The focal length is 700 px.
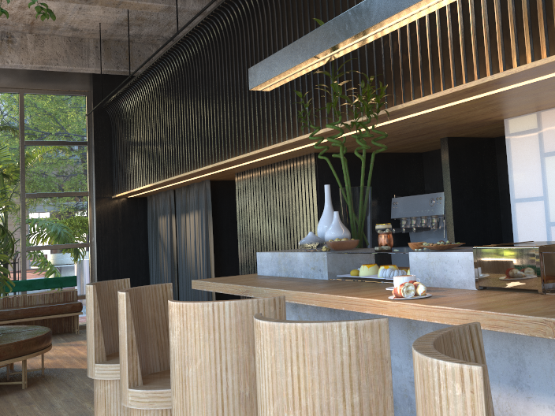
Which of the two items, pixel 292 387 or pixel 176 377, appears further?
pixel 176 377

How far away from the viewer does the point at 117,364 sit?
3.81 m

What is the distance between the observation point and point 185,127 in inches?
324

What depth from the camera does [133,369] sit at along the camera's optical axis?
10.4 feet

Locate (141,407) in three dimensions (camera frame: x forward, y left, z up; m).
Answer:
(3.10, 0.55, -0.82)

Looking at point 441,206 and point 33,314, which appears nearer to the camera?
point 441,206

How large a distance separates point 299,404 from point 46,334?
20.9ft

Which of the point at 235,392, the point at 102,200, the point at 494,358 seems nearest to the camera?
the point at 235,392

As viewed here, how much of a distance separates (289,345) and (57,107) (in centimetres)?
1084

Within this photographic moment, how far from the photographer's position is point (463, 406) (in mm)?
1061

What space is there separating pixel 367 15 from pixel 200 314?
1772 mm

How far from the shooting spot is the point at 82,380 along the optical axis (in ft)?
24.4

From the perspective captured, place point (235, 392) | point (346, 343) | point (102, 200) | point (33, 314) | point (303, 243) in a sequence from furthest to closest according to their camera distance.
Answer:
1. point (102, 200)
2. point (33, 314)
3. point (303, 243)
4. point (235, 392)
5. point (346, 343)

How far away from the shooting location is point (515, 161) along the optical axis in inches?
186

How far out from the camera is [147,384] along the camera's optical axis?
321 cm

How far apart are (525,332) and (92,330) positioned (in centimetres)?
257

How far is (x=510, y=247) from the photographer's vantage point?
2533 mm

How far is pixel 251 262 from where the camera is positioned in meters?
7.93

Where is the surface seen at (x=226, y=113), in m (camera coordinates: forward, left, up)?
(7.05, 0.50, 0.93)

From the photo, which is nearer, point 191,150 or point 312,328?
point 312,328

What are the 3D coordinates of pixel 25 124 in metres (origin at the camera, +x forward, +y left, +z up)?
(11.59, 3.87, 1.33)

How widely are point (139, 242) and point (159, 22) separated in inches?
143

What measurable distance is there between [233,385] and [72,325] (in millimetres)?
9629
